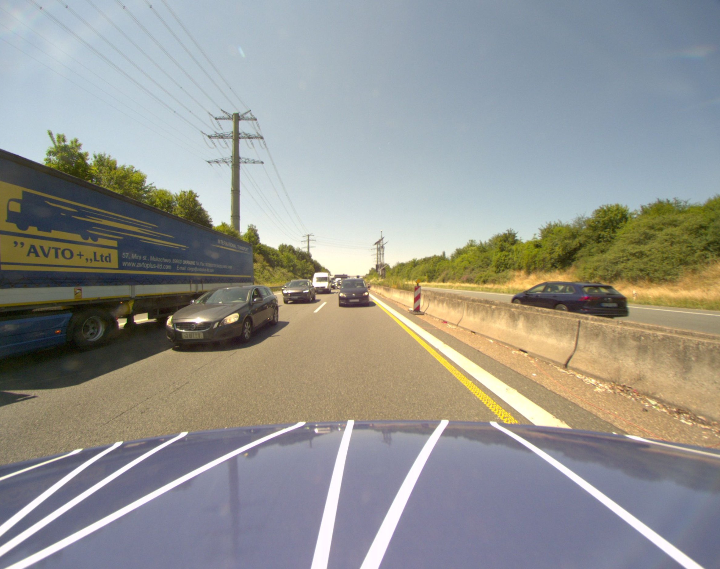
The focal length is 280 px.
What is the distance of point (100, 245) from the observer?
6710 millimetres

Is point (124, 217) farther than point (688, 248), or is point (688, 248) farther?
point (688, 248)

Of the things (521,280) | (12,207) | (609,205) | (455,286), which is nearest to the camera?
(12,207)

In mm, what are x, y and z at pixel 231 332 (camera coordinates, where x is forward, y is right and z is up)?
(6401, -3028, -1123)

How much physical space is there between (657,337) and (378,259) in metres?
35.3

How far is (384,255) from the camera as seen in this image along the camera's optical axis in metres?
34.4

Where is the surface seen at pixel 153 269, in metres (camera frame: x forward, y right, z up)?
(8.54, -6.53, 0.46)

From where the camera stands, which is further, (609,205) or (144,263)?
(609,205)

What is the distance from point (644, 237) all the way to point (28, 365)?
4076 cm

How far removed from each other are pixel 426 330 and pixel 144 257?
888cm

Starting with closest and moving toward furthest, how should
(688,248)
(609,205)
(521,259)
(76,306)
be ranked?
(76,306) → (688,248) → (609,205) → (521,259)

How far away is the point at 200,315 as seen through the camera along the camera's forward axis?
6.46 meters

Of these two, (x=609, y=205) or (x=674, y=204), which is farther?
(x=609, y=205)

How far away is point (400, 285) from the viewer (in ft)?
72.7

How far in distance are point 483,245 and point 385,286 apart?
47.0 meters

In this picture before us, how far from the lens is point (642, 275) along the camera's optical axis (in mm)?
25300

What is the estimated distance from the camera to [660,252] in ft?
80.6

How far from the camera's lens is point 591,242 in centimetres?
3343

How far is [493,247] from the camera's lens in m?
59.2

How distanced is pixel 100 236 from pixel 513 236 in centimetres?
5693

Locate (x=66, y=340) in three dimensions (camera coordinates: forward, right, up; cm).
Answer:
(582, -638, -120)

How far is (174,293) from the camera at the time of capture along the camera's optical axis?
951cm

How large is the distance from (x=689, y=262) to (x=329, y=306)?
94.4ft
